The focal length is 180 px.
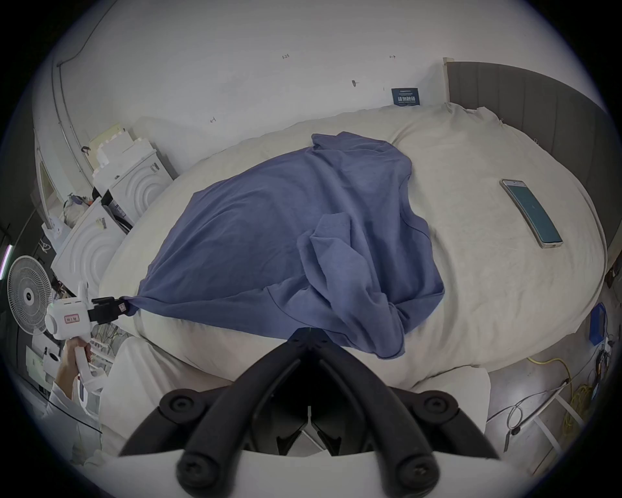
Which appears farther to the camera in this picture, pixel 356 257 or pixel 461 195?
pixel 461 195

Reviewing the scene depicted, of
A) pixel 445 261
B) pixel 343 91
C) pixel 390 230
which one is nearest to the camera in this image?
pixel 445 261

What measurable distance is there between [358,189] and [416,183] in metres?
0.103

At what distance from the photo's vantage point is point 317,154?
410mm

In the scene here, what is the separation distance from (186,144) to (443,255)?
1.751m

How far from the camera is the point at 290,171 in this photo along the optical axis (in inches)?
15.95

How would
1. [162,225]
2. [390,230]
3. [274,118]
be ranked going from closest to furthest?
[390,230] < [162,225] < [274,118]

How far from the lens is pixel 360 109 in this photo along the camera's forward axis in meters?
0.896

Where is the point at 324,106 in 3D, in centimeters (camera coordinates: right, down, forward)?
(8.2, -88.2, 91.0)

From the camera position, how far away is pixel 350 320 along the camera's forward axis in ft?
0.501

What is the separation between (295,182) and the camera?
0.368 meters

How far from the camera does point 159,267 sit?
325 millimetres

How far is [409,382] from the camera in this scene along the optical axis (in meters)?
0.136

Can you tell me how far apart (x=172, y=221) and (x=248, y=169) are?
1.033 feet

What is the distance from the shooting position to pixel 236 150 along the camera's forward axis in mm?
872

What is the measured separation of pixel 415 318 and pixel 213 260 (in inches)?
12.16

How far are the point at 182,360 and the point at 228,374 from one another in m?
0.094

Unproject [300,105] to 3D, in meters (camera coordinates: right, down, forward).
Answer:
(-0.067, -0.894, 0.920)

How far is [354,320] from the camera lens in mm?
152

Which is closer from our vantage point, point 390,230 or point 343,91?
point 390,230

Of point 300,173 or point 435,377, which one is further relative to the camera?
point 300,173

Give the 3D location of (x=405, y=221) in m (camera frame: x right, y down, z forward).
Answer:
(0.125, -0.036, 0.221)

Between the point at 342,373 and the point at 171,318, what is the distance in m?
0.316
